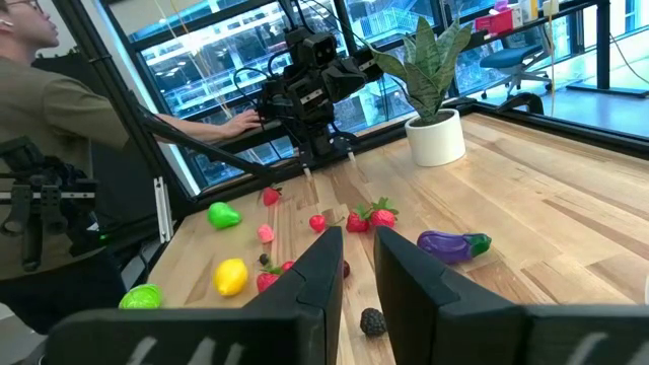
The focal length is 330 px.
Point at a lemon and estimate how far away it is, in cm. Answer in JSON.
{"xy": [230, 274], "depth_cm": 42.4}
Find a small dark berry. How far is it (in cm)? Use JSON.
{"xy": [372, 319], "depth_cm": 29.9}
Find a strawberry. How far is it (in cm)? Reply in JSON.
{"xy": [271, 193], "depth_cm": 67.3}
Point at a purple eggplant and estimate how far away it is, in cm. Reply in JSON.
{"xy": [453, 248], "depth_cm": 33.5}
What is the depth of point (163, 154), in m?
0.734
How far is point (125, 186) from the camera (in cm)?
87.4
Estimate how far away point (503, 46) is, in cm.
356.9
